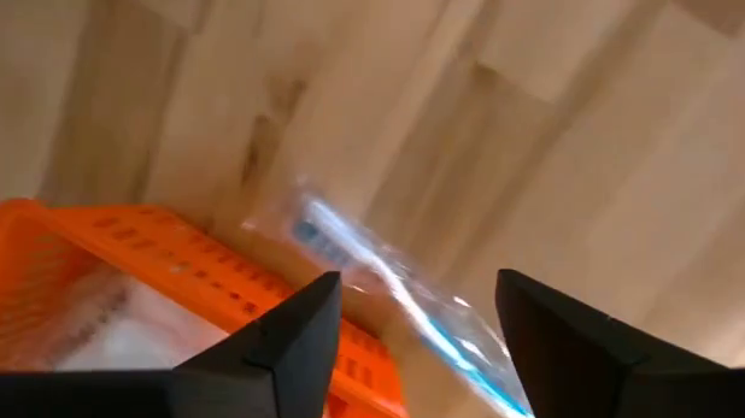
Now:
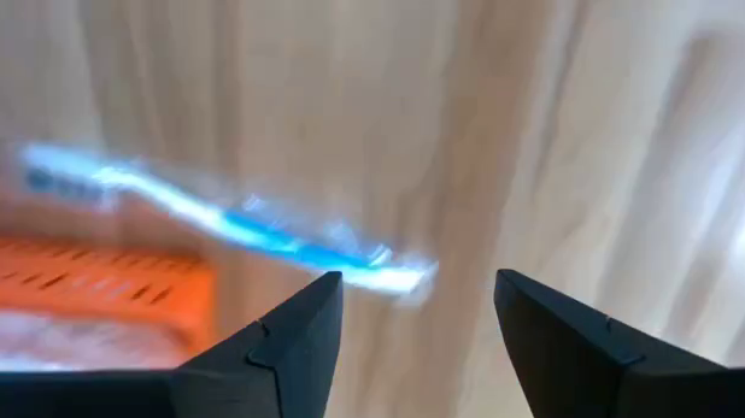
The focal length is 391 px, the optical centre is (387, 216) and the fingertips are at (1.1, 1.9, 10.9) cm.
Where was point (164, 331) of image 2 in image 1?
[377, 417]
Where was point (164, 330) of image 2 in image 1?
[377, 416]
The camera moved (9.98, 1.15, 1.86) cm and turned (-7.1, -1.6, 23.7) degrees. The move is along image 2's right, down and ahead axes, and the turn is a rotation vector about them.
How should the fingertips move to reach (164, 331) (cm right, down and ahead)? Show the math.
In image 1: (377, 417)
Lens distortion: small
Corrected for the turn = (377, 417) rotated by (7.1, 1.6, -23.7) degrees = (456, 347)
Parallax in x = 456 - 164 = 292 px
Pixels from centre = 456 - 387 = 69 px
Depth = (focal length * move right - pixels from centre * move ahead) / parallax = (391 * 9.98 - 69 * 1.86) / 292 = (3902.18 - 128.34) / 292 = 3773.84 / 292 = 12.9 cm
Right of the camera ≈ -7.5 cm
Down from the camera ≈ 3.9 cm
Offset = (right, down, depth) - fingertips = (-7.5, 3.9, 12.9) - (1.1, 1.9, 10.9) = (-8.6, 2.0, 2.0) cm
If I closed now, would that point be between the fingertips? no
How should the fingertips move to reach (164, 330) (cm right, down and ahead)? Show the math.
In image 1: (377, 416)
Lens distortion: small
Corrected for the turn = (377, 416) rotated by (7.1, 1.6, -23.7) degrees = (456, 346)
Parallax in x = 456 - 164 = 292 px
Pixels from centre = 456 - 387 = 69 px
Depth = (focal length * move right - pixels from centre * move ahead) / parallax = (391 * 9.98 - 69 * 1.86) / 292 = (3902.18 - 128.34) / 292 = 3773.84 / 292 = 12.9 cm
Right of the camera = (x - centre x) * depth / focal length = (164 - 387) * 12.9 / 391 = -7.4 cm
Down from the camera = (y - centre y) * depth / focal length = (330 - 216) * 12.9 / 391 = 3.8 cm
Offset = (right, down, depth) - fingertips = (-7.4, 3.8, 12.9) - (1.1, 1.9, 10.9) = (-8.5, 1.9, 2.0) cm
If I closed now, would that point be between the fingertips? no
